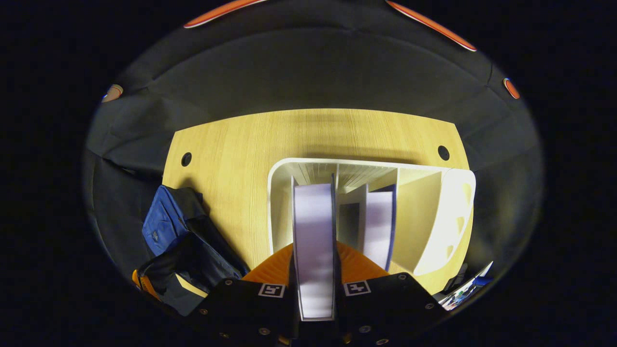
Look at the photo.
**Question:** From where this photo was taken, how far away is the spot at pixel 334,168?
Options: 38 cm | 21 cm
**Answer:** 21 cm

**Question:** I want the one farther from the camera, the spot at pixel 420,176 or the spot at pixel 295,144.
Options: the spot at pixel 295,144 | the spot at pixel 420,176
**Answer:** the spot at pixel 295,144

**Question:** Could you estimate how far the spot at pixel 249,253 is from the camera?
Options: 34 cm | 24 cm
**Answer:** 34 cm

